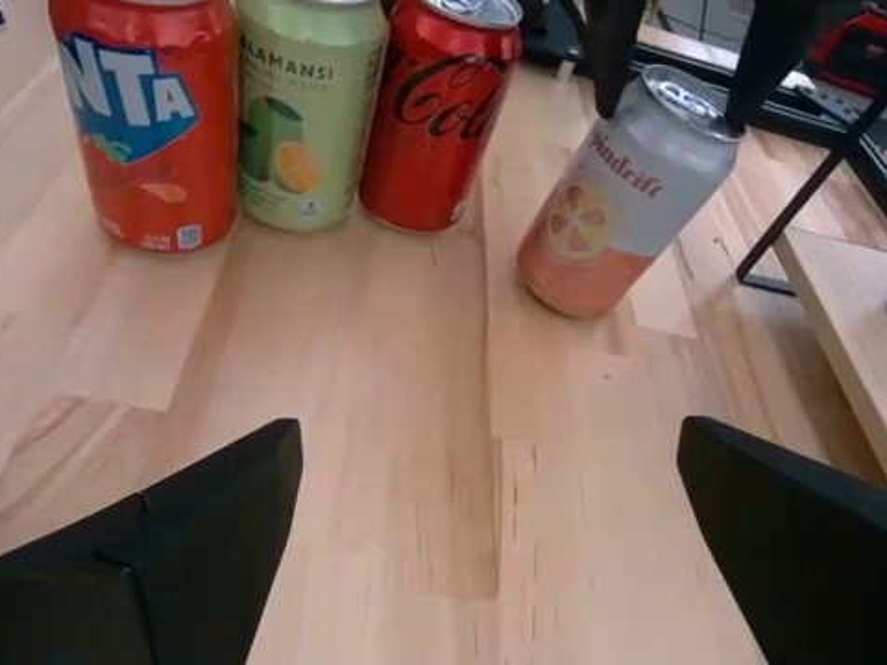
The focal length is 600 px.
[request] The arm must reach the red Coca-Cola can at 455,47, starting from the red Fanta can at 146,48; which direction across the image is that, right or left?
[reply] right
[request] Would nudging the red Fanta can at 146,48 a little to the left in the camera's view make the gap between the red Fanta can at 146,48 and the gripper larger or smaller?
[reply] larger
